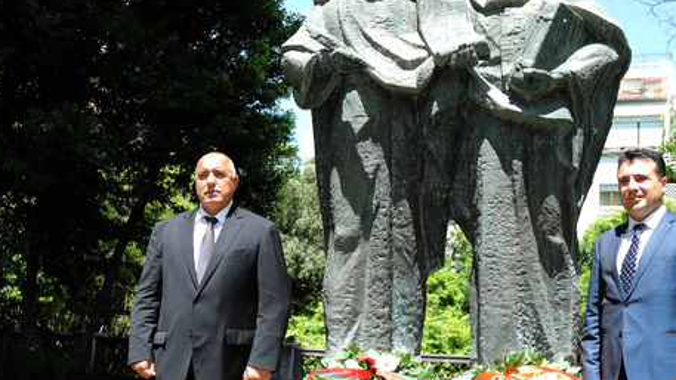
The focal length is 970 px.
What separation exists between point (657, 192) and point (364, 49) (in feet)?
6.09

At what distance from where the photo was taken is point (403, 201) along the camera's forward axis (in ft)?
17.3

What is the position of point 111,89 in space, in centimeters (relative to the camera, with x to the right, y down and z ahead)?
(-289, -128, 1263)

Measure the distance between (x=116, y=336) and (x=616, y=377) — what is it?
44.9 feet

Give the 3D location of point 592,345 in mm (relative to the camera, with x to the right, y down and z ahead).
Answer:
(1132, 690, 4236)

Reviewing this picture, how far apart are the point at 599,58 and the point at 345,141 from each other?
1.40 metres

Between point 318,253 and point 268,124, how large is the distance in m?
7.28

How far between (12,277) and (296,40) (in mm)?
13670

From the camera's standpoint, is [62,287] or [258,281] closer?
[258,281]

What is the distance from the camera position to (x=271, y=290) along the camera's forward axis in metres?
4.55

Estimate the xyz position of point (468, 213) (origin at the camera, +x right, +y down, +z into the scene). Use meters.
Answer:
(0.71, 0.13, 5.25)

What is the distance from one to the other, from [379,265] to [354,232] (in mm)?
226

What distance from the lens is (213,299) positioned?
4495 mm

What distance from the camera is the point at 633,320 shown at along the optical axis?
399 centimetres

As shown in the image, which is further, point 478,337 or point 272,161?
point 272,161

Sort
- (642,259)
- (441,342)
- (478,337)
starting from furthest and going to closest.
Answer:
(441,342) > (478,337) > (642,259)

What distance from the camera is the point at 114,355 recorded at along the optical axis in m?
16.3

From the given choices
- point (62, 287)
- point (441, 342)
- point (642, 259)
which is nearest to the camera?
point (642, 259)

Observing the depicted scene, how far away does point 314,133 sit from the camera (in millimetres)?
5475

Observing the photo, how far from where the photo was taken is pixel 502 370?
4619 millimetres

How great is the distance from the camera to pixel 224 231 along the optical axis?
15.2 ft

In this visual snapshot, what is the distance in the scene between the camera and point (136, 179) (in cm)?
1352
